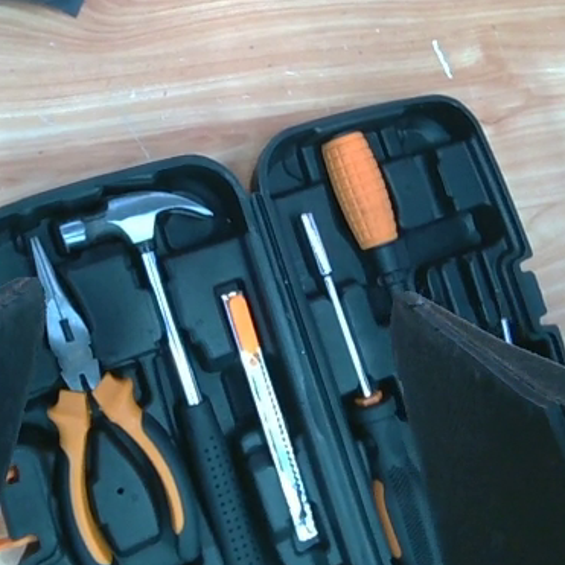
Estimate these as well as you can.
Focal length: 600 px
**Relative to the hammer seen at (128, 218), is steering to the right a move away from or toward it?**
away from

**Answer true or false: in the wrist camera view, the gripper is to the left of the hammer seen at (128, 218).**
false

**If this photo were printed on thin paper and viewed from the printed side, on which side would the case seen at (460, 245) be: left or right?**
right

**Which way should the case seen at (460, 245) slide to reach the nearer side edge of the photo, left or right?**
right

